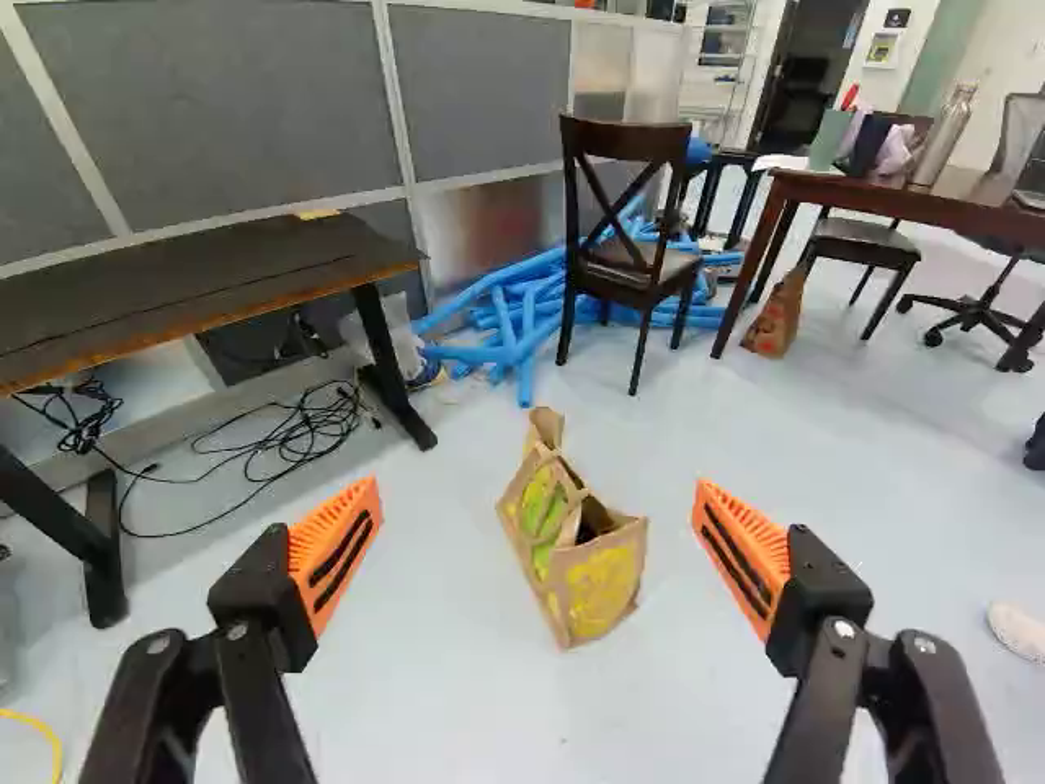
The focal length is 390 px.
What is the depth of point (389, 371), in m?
1.314
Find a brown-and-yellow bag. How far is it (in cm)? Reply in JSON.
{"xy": [598, 580], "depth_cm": 81.2}
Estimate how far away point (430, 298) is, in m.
1.764
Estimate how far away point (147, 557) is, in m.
1.051
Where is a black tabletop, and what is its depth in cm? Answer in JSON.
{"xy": [180, 291], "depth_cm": 80.2}
